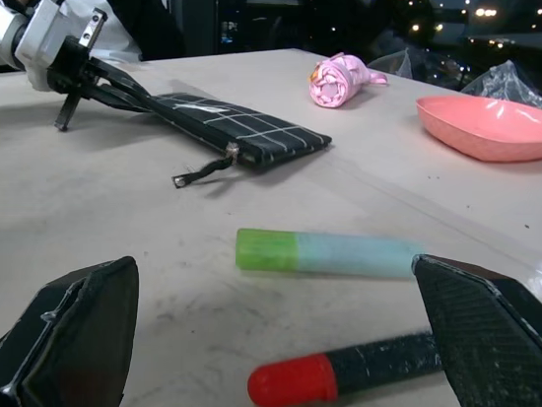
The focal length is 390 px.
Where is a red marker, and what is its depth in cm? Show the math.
Pixel: (326, 375)
Edges: (339, 350), (347, 392)
Span in pixels = sqrt((347 - 339)^2 + (392 - 350)^2) = 43 px
Real span: about 1.7 cm
Depth = focal length * real span / span in pixels = 390 * 1.7 / 43 = 15.4 cm
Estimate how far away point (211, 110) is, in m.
0.383
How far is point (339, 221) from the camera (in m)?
0.274
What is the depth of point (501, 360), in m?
0.068
